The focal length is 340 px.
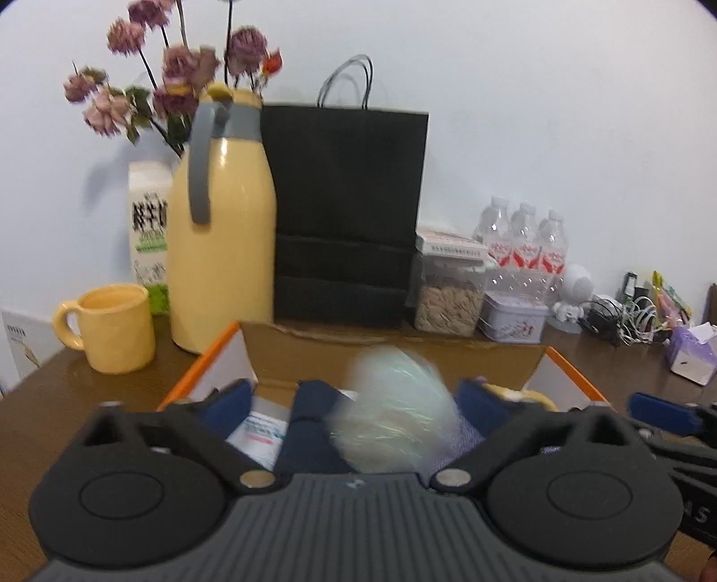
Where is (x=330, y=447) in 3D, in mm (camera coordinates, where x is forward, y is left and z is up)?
(173, 14, -82)

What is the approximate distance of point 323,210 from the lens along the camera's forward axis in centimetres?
47.3

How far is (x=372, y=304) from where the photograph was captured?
50.0cm

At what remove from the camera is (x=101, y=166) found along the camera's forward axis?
531 millimetres

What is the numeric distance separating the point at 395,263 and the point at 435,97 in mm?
324

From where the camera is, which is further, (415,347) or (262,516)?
(415,347)

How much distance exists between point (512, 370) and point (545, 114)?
0.520 meters

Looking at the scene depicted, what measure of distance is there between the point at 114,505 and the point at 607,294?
0.873m

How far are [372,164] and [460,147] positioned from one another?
0.681 feet

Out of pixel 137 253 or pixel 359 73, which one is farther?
pixel 359 73

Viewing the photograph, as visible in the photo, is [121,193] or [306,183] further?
[121,193]

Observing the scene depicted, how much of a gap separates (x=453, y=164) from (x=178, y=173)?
0.452 meters

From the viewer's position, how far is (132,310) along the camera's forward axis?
303 mm

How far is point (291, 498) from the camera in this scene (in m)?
0.053

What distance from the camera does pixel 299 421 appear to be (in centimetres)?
18.8

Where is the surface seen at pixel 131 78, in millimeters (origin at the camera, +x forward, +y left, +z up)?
(469, 474, 467)

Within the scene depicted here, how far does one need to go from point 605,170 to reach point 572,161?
0.100 m

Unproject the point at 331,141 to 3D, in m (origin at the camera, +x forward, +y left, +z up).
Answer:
(0.445, 0.036, 0.227)

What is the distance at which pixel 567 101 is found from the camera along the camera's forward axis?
19.57 inches

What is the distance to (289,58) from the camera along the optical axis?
483 mm

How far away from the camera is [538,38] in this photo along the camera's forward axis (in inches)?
17.81

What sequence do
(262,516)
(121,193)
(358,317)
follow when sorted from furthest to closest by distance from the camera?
(121,193), (358,317), (262,516)

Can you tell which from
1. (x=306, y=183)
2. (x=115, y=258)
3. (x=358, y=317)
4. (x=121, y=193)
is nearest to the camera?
(x=306, y=183)
